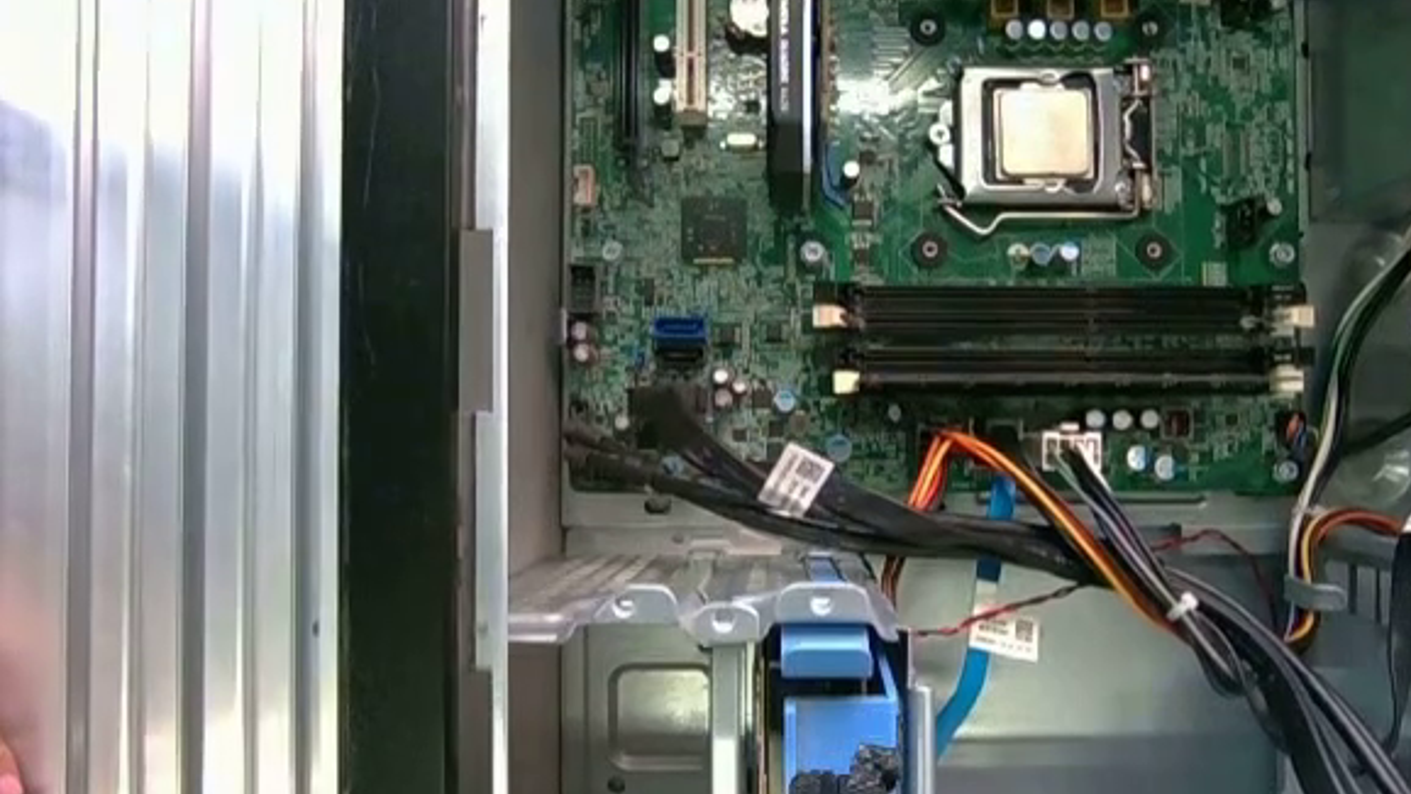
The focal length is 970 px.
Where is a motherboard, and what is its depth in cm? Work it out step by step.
Pixel: (936, 130)
Endpoints: (570, 164), (1299, 164)
Size in the image = 1299 - 570 = 729 px
True size ~ 24.3 cm
Distance = focal length * true size / size in the image = 970 * 24.3 / 729 = 32.3 cm
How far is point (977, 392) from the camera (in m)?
0.31
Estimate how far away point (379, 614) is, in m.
0.16
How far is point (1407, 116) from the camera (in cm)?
28.0
